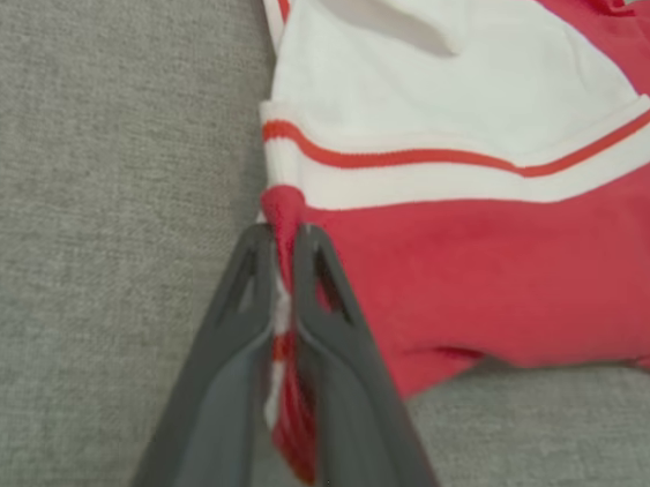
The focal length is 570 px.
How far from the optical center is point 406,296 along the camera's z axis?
0.127m

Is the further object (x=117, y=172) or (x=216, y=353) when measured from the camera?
(x=117, y=172)

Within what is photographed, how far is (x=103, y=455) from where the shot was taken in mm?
89

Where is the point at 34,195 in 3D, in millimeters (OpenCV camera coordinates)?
(-57, -9, 105)

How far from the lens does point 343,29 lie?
168 mm

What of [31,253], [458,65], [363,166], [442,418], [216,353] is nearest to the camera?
[216,353]

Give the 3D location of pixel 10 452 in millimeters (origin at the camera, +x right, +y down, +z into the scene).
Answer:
(-48, 32, 83)

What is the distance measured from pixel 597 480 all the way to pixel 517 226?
0.061 metres

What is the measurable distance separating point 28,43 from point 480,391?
0.427 ft

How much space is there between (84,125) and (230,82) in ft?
0.139

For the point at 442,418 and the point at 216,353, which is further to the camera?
the point at 442,418

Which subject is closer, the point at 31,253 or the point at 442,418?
the point at 31,253

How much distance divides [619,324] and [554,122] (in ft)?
0.244

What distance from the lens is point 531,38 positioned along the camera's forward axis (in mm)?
208

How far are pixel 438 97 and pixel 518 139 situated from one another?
0.095 feet

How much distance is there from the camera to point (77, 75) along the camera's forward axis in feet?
0.411

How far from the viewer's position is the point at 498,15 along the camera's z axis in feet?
0.681

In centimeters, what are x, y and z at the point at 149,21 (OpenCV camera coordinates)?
(-4.7, -6.0, 14.6)

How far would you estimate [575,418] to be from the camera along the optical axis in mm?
135

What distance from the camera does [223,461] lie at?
2.47 inches

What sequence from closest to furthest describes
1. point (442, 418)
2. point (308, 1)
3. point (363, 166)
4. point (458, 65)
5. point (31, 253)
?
point (31, 253)
point (442, 418)
point (363, 166)
point (308, 1)
point (458, 65)

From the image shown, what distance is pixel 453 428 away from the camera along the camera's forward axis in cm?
12.0
